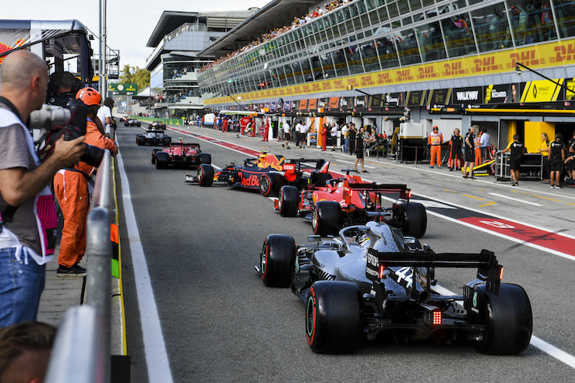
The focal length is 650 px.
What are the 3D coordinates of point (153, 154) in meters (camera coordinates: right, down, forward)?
(-5.12, -1.41, 24.87)

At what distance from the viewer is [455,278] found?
8.26 m

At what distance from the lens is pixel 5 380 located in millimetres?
1656

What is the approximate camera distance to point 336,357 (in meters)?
5.28

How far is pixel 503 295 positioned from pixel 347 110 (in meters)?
38.5

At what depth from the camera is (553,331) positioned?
6.20 m

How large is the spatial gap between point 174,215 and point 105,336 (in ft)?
37.2

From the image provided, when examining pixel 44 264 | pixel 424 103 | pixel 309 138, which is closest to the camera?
pixel 44 264

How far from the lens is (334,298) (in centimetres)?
521

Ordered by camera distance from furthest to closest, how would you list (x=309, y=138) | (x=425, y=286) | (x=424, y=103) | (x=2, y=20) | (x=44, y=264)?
(x=309, y=138) > (x=424, y=103) > (x=2, y=20) > (x=425, y=286) > (x=44, y=264)

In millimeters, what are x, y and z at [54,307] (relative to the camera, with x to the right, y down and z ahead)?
(-2015, 999, 5636)

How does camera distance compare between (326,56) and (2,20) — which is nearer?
(2,20)

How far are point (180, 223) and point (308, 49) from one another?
45612 mm

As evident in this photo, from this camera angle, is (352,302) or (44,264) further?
(352,302)

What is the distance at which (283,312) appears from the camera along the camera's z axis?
6.55 m

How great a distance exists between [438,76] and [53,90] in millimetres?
27620

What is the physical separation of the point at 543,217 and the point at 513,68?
16995mm

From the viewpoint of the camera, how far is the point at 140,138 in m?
38.0

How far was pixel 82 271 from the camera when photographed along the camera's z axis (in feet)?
22.9

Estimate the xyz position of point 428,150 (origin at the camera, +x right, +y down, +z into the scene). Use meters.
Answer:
(7.06, -2.05, 32.79)

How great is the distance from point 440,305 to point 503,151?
1812 centimetres

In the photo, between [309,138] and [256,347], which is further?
[309,138]

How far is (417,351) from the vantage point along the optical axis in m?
5.53
